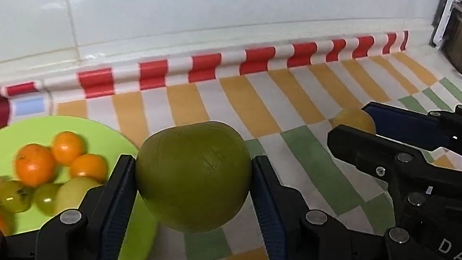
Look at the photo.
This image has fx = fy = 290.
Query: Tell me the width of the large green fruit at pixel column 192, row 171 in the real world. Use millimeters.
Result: 43 mm
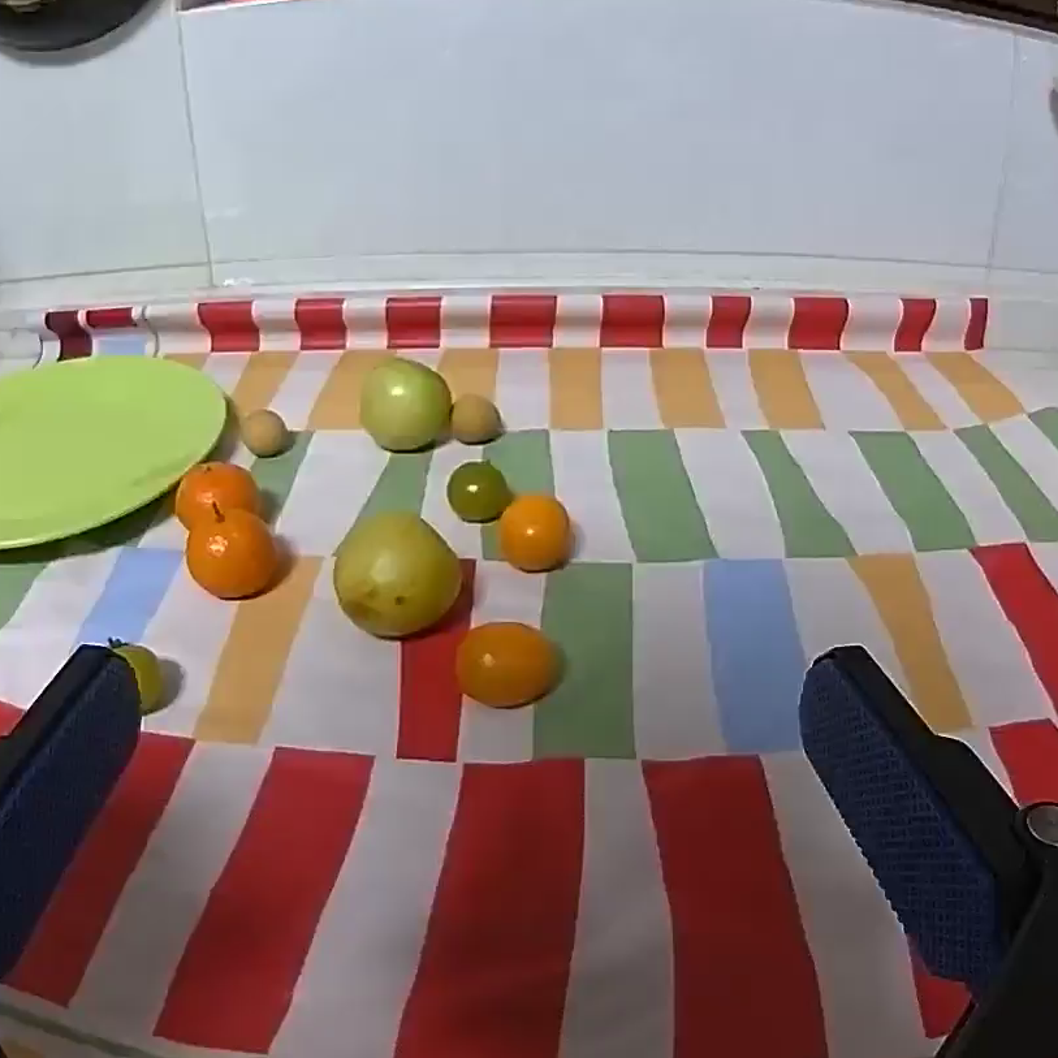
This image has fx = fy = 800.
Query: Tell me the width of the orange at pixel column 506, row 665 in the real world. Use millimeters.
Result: 37 mm
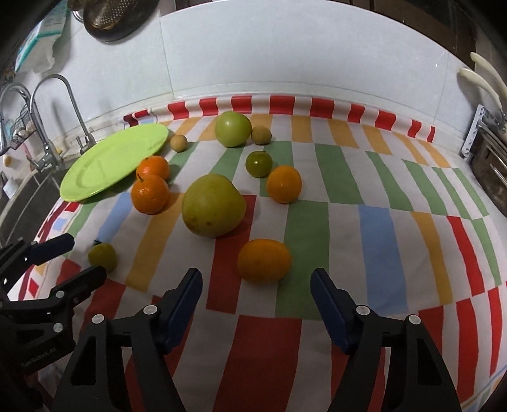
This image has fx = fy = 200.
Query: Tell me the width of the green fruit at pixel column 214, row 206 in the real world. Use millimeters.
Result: 45 mm
